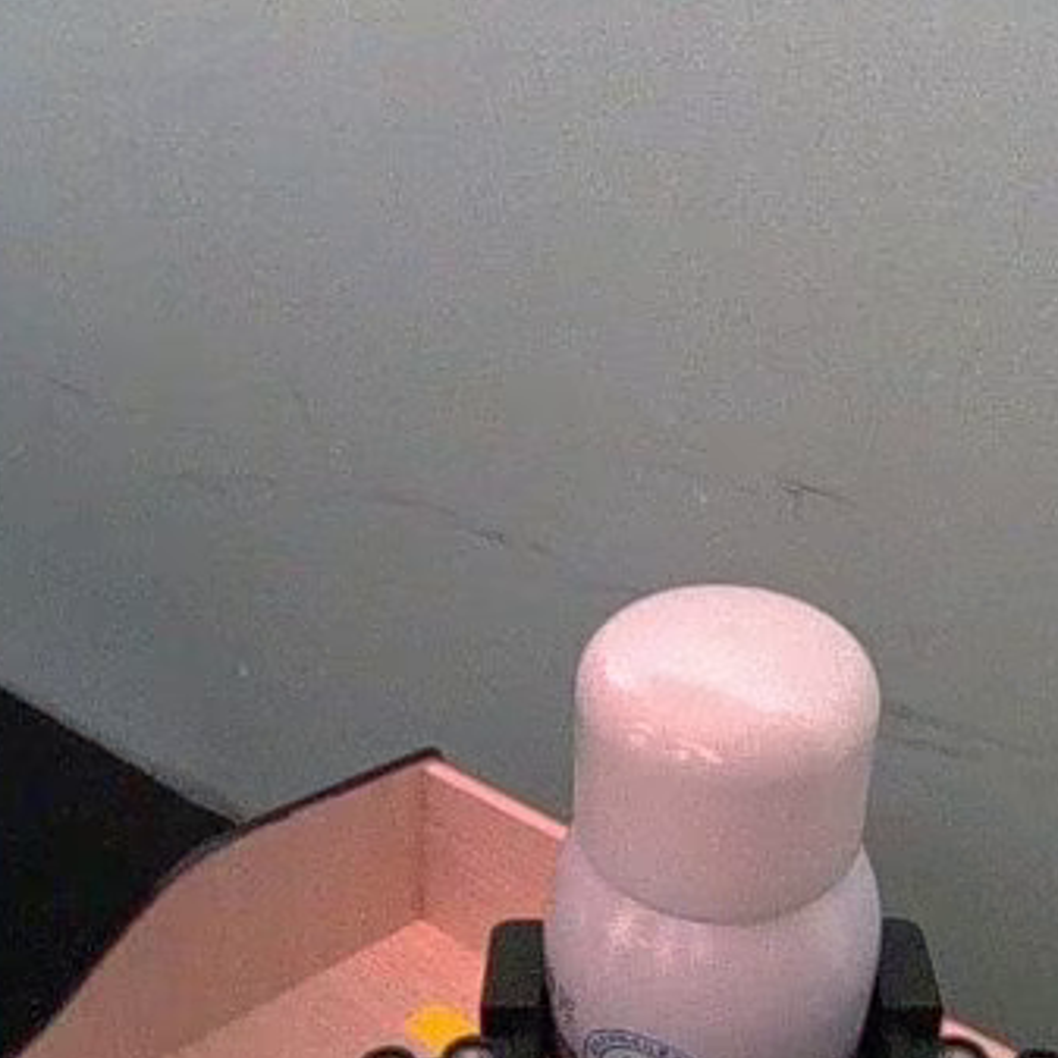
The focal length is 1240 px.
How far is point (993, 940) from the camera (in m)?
0.360
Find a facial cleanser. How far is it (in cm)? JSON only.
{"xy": [714, 886], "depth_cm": 12.8}
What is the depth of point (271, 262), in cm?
47.9
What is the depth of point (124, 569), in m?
0.598
